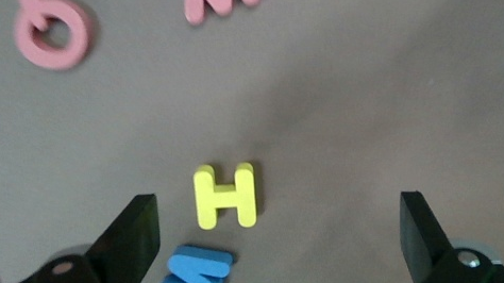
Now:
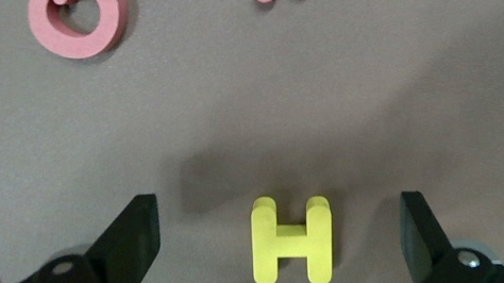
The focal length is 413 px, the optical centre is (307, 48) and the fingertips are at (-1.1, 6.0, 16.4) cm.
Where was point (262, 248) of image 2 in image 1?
[203, 202]
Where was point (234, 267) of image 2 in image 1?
[185, 217]
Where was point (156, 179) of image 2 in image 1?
[123, 156]
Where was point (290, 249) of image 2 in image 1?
[224, 202]
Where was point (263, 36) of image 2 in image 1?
[196, 47]
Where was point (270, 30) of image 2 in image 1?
[201, 42]
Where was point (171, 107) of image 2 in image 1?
[131, 102]
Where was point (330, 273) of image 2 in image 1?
[254, 218]
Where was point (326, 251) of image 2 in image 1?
[251, 202]
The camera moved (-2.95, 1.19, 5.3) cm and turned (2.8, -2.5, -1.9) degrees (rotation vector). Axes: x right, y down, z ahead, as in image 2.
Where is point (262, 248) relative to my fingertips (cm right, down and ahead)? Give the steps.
In image 1: (203, 202)
Lens distortion: small
Corrected for the turn = (203, 202) rotated by (-2.8, 2.5, 1.9) degrees = (215, 220)
Shift in x = 215 - 262 = -47 px
Pixels from centre = 215 - 307 = -92 px
Depth = (focal length * move right - pixels from centre * move ahead) / shift = (413 * (-2.95) - (-92) * 5.3) / (-47) = (-1218.35 - (-487.6)) / (-47) = -730.75 / (-47) = 15.5 cm
Right of the camera = (x - centre x) * depth / focal length = (262 - 307) * 15.5 / 413 = -1.7 cm
Down from the camera = (y - centre y) * depth / focal length = (248 - 48) * 15.5 / 413 = 7.5 cm
Offset = (right, down, depth) - fingertips = (-1.7, 7.5, 15.5) - (-1.1, 6.0, 16.4) = (-0.6, 1.5, -0.9) cm
Between the fingers? maybe
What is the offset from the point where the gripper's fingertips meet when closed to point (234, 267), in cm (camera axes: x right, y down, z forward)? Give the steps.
In image 1: (185, 217)
Lens distortion: small
Corrected for the turn = (185, 217) rotated by (-2.8, 2.5, 1.9) degrees = (196, 235)
Shift in x = 196 - 234 = -38 px
Pixels from centre = 196 - 307 = -111 px
Depth = (focal length * move right - pixels from centre * move ahead) / shift = (413 * (-2.95) - (-111) * 5.3) / (-38) = (-1218.35 - (-588.3)) / (-38) = -630.05 / (-38) = 16.6 cm
Right of the camera = (x - centre x) * depth / focal length = (234 - 307) * 16.6 / 413 = -2.9 cm
Down from the camera = (y - centre y) * depth / focal length = (267 - 48) * 16.6 / 413 = 8.8 cm
Offset = (right, down, depth) - fingertips = (-2.9, 8.8, 16.6) - (-1.1, 6.0, 16.4) = (-1.8, 2.8, 0.2) cm
Between the fingers? no
